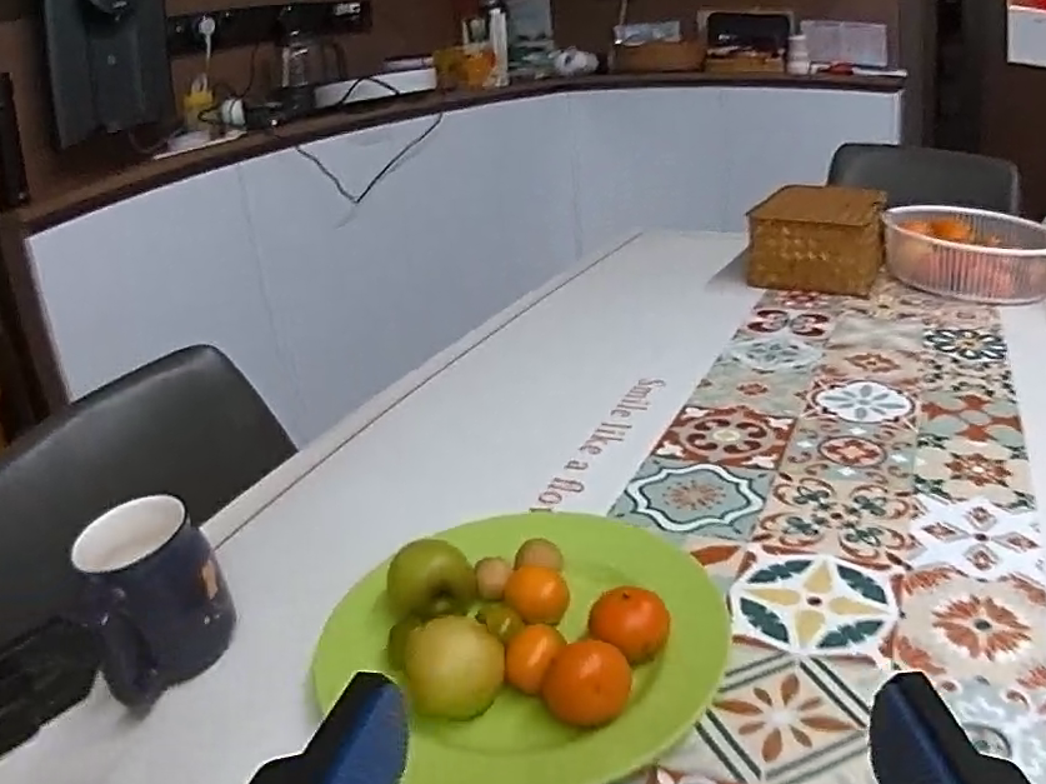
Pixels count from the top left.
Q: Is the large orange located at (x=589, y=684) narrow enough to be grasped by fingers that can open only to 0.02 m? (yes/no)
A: No.
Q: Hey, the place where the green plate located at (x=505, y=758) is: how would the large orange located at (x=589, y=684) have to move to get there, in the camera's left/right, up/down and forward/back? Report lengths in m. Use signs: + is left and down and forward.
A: [0.04, 0.03, -0.01]
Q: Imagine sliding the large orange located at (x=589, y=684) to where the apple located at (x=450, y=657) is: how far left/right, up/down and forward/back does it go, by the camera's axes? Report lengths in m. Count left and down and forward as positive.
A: [0.06, -0.01, 0.00]
